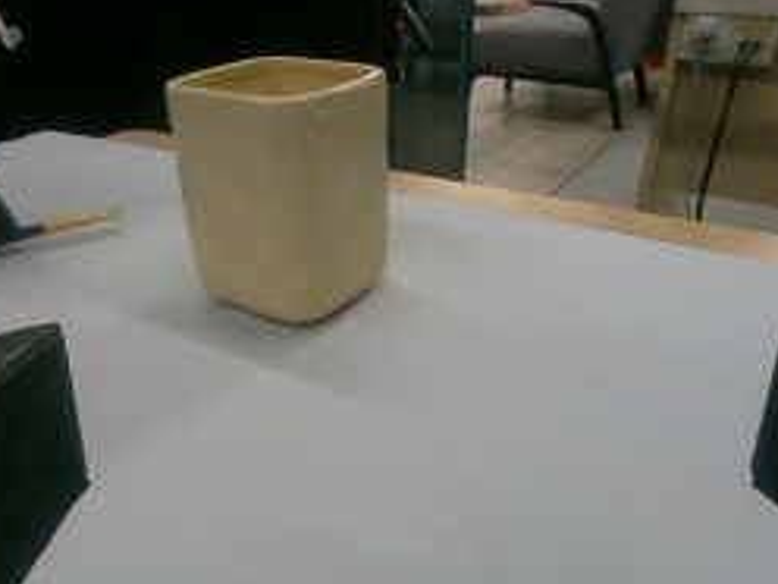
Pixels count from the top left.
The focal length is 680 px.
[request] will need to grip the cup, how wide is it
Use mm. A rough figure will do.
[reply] 98
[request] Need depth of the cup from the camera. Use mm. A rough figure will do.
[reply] 280
